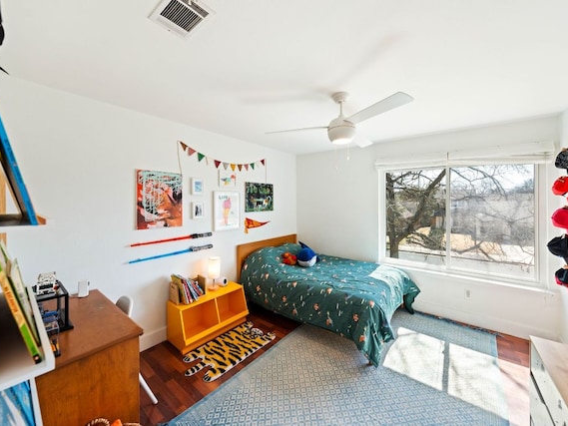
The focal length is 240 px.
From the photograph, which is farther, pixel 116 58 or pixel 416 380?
pixel 416 380

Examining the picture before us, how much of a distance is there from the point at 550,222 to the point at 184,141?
12.9 feet

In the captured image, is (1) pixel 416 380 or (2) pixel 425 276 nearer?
(1) pixel 416 380

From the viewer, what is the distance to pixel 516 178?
2.59m

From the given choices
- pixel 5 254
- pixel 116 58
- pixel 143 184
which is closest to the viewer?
pixel 5 254

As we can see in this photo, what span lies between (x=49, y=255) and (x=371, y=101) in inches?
111

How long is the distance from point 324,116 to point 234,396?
2.52m

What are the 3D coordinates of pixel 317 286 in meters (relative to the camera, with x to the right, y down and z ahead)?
(0.37, 0.78, 2.56)

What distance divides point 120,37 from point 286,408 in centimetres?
253

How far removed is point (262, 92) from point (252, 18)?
2.37 ft

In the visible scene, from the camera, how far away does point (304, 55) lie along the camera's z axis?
1458 mm

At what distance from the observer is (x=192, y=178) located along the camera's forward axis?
9.09ft

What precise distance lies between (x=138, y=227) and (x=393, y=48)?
8.19 ft

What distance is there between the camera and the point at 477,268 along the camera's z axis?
285 cm

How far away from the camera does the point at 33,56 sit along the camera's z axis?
1543mm

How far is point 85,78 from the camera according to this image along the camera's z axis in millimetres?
1786

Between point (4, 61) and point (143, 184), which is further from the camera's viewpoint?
point (143, 184)

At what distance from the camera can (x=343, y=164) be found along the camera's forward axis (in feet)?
12.3

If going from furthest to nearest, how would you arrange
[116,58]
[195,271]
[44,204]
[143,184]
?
[195,271], [143,184], [44,204], [116,58]

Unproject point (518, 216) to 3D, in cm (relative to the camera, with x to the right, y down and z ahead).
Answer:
(263, 4, 259)

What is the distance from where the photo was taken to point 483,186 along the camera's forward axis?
109 inches

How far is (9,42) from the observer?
4.60ft

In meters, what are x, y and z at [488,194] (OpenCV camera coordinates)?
(2.42, -0.23, 2.75)
